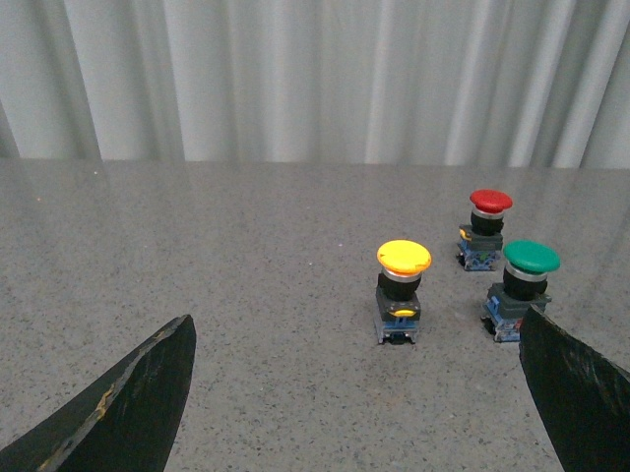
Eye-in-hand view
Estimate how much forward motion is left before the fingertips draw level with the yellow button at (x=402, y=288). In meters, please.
0.148 m.

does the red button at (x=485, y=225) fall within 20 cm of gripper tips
No.

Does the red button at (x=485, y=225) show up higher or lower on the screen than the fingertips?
Higher.

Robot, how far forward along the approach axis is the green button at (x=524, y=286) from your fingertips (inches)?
6.0 in.

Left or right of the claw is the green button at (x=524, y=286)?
Right.

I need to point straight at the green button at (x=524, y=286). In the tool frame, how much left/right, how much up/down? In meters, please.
Right by 0.144 m and down by 0.105 m.

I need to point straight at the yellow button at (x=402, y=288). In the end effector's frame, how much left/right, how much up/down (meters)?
Right by 0.053 m and down by 0.103 m.

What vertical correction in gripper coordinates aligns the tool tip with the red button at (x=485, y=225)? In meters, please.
Down by 0.109 m.

